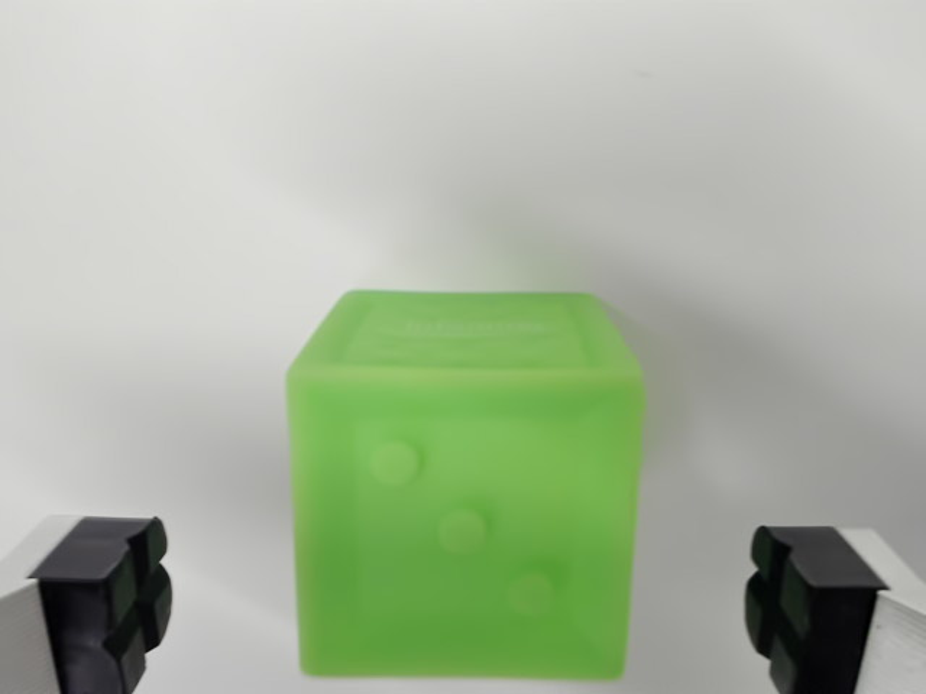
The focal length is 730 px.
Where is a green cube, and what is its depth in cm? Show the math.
Location: (465, 425)
Edge pixels: (293, 483), (637, 486)
Size in the image = sqrt((637 - 293)**2 + (486 - 483)**2) = 344 px
Physical size ~ 5.1 cm
Depth = focal length * physical size / size in the image = 730 * 5.1 / 344 = 10.8 cm
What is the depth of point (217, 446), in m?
0.165
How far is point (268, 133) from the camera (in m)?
0.147
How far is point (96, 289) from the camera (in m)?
0.155
